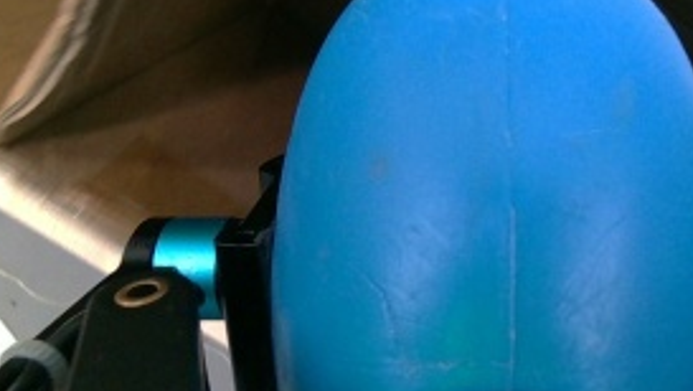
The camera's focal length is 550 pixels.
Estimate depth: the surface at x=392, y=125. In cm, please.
Roughly 7.1 cm from the viewpoint.
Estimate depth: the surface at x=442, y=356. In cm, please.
Roughly 6.4 cm from the viewpoint.
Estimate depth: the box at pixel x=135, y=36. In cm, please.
Roughly 11.8 cm from the viewpoint.
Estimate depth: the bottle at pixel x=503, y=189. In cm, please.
Roughly 6.5 cm from the viewpoint.
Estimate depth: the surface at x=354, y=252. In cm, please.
Roughly 7.0 cm from the viewpoint.
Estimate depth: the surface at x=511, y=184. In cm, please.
Roughly 6.5 cm from the viewpoint.
